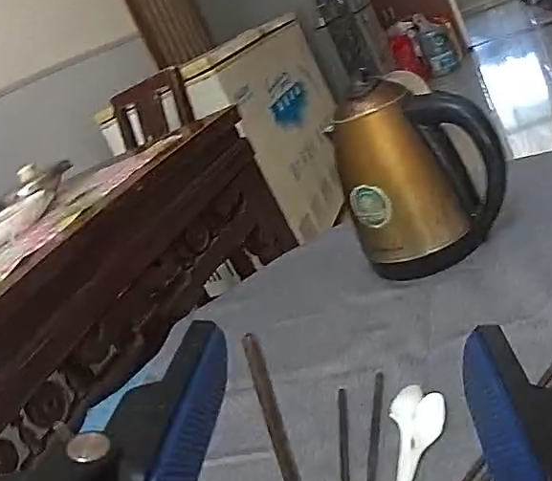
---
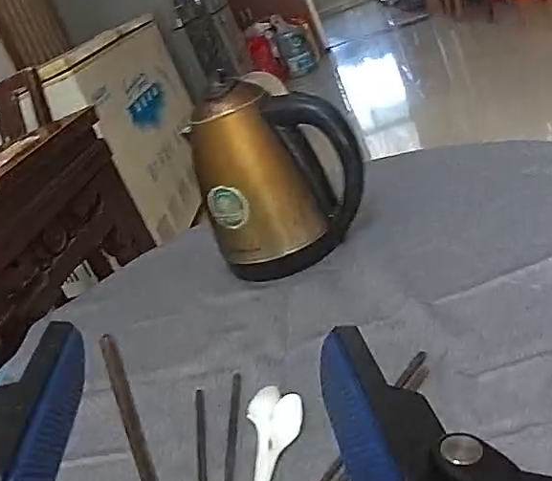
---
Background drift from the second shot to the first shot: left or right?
right
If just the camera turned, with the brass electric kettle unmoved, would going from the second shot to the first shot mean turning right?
no
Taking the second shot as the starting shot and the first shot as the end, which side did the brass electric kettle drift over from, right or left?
left
